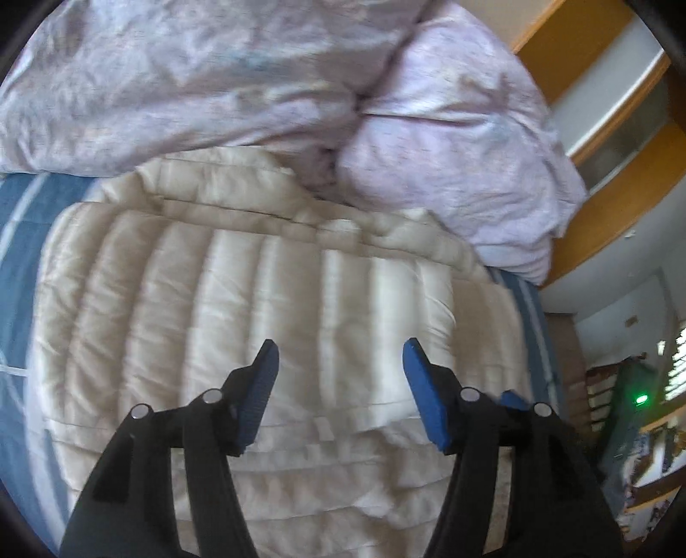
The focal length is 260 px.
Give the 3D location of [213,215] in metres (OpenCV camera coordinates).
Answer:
(-0.110, -0.058, 0.206)

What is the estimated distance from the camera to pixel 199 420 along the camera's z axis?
61 millimetres

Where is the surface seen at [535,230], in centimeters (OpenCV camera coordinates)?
(33.9, -9.0, 35.8)

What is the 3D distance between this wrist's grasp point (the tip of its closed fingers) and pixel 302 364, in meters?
0.044

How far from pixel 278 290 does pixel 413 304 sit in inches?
4.64

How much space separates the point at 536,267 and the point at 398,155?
431mm

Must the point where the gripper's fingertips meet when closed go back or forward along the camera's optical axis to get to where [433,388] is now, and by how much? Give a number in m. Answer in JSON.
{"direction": "back", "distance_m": 0.051}

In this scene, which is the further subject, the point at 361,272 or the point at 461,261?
the point at 461,261

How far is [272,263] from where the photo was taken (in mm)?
180

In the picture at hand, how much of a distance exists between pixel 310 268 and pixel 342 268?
2.6 cm

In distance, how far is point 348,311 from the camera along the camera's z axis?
189mm

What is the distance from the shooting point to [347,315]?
0.617ft

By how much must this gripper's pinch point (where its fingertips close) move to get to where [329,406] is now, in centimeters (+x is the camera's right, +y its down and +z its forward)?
(-0.6, 4.9, 3.2)

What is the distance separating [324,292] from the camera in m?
0.186

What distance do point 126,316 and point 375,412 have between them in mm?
191

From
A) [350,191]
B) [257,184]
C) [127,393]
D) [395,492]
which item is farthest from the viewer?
[350,191]

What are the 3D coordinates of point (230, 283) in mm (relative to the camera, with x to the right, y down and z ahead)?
(-73, 1, 166)

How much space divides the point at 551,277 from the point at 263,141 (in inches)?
65.37

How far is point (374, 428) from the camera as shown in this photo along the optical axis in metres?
0.182

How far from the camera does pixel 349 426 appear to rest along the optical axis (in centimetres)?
17.4

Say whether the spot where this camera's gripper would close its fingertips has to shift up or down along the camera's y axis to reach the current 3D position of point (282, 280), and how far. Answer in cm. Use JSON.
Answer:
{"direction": "up", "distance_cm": 3.6}

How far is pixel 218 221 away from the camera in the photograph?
0.676 ft

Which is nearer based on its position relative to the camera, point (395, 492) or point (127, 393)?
point (127, 393)

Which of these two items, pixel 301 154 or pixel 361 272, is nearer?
pixel 361 272

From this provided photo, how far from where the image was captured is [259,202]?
0.751 ft

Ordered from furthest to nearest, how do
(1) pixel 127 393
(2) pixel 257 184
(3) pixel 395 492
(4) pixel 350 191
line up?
1. (4) pixel 350 191
2. (2) pixel 257 184
3. (3) pixel 395 492
4. (1) pixel 127 393

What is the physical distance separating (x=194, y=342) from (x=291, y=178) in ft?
0.569
